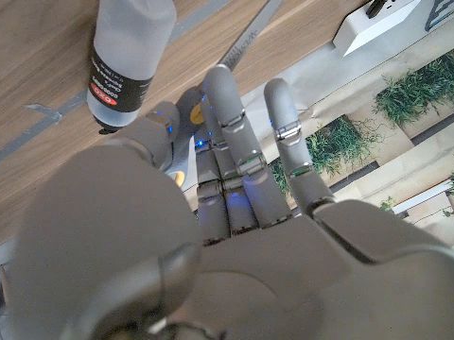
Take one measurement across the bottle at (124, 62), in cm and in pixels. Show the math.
Actual span ~ 6.0 cm
Endpoints: (92, 57), (156, 67)
Apparent span = sqrt((156 - 92)**2 + (67 - 57)**2) = 65 px
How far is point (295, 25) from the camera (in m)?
0.369
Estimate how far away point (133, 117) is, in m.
0.270
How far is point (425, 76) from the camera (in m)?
0.466
